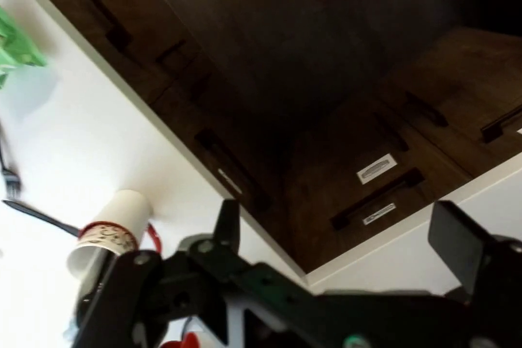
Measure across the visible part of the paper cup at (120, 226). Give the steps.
Real span ≈ 16.3 cm
Edges: (74, 276), (146, 199)
Apparent span = √((146 − 74)² + (276 − 199)²) = 105 px
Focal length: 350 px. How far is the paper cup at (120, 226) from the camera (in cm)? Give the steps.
Depth = focal length × real span ÷ apparent span = 350 × 16.3 ÷ 105 = 54.3 cm
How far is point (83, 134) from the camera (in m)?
0.561
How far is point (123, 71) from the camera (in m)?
0.592
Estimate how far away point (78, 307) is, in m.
0.475
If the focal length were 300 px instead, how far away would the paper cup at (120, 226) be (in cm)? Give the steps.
Depth = focal length × real span ÷ apparent span = 300 × 16.3 ÷ 105 = 46.6 cm
